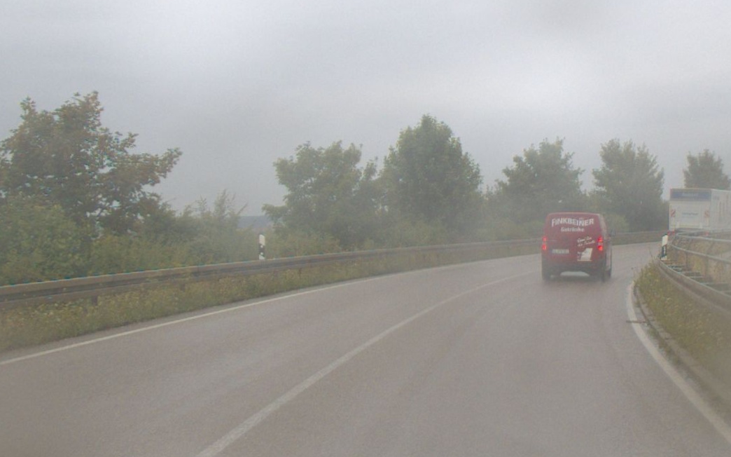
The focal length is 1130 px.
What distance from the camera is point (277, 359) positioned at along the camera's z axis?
43.7ft

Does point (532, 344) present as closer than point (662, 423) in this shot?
No

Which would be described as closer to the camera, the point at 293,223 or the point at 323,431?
the point at 323,431

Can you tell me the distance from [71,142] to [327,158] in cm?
2057

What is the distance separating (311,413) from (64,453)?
222cm

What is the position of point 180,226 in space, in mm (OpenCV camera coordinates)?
(-5511, -48, 34988)

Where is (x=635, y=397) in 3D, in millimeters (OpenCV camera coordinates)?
(2448, 1462, 10096)

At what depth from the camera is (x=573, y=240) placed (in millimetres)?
31469

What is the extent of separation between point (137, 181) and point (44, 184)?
194 cm

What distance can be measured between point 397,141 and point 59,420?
4981cm

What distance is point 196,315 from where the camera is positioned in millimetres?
19507

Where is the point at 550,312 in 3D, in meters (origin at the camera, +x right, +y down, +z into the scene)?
(3.30, 1.45, 20.01)

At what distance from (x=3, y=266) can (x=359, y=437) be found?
16043 millimetres

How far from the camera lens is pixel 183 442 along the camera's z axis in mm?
8249

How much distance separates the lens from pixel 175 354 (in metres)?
14.2

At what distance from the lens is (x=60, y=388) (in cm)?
1096

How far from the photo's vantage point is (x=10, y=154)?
27.0 meters

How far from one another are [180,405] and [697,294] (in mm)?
9201

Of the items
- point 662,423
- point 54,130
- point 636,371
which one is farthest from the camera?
point 54,130

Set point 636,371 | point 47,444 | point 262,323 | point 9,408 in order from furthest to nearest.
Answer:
1. point 262,323
2. point 636,371
3. point 9,408
4. point 47,444

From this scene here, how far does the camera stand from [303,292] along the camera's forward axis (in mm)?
26031

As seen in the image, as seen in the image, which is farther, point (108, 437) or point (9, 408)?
point (9, 408)

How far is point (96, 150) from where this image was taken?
27485 mm
